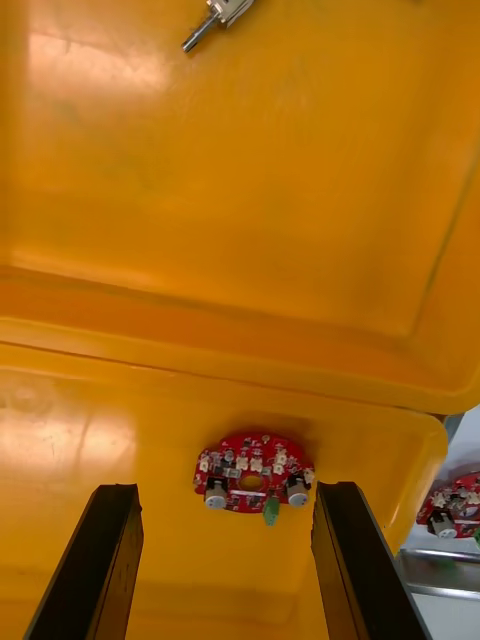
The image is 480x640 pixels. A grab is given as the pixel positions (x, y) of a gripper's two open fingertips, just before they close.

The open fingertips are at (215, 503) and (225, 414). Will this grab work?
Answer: Yes

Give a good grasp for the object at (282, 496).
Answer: [[206, 419], [230, 509]]

